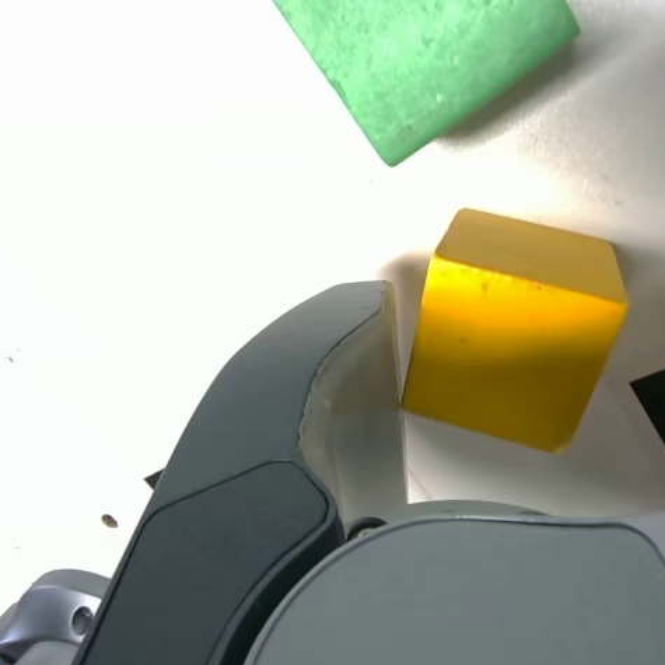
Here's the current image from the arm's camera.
Q1. Looking at the picture, what's the actual width of the yellow cube? Report lengths in cm. Number only.
A1. 4

Q2. depth of the yellow cube
Report lengths in cm. Number only.
A2. 11

